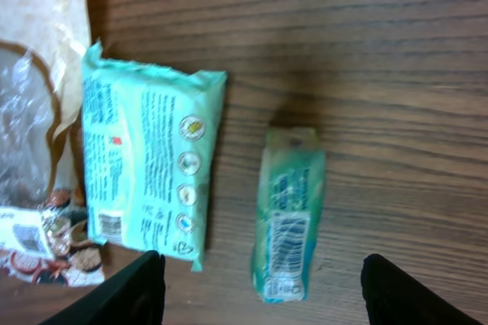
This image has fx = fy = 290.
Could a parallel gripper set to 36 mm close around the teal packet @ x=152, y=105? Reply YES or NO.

NO

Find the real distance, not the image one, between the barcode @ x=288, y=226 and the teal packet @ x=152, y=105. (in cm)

8.8 cm

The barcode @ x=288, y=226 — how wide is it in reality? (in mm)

15 mm

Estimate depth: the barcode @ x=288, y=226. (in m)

0.126 m

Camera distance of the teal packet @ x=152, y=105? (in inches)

5.7 in

